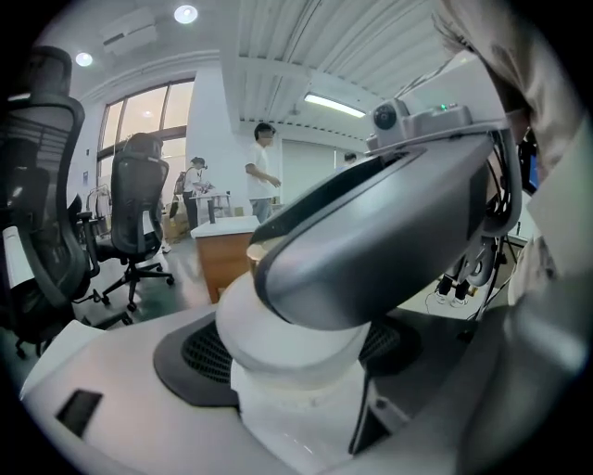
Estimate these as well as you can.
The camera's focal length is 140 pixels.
Query: Seen from the camera, which is farther off, the point at (269,119) or the point at (366,134)?
A: the point at (269,119)
B: the point at (366,134)
Result: B
Query: So how much further back is the point at (330,140) than the point at (224,194), then?
A: 0.7 ft
B: 2.8 ft
C: 5.4 ft
D: 1.4 ft
Result: B
Query: What distance separates the point at (224,194) from the point at (330,140)?
A: 18.5 ft
B: 31.4 ft
C: 6.4 ft
D: 10.9 ft
Result: D
Query: Which is at less depth: the point at (282,111) or the point at (182,190)?
A: the point at (282,111)
B: the point at (182,190)
Result: B
Query: Distance of the point at (366,134) relative to the point at (182,190)?
A: 24.0 ft
B: 15.5 ft
C: 10.0 ft
Result: B
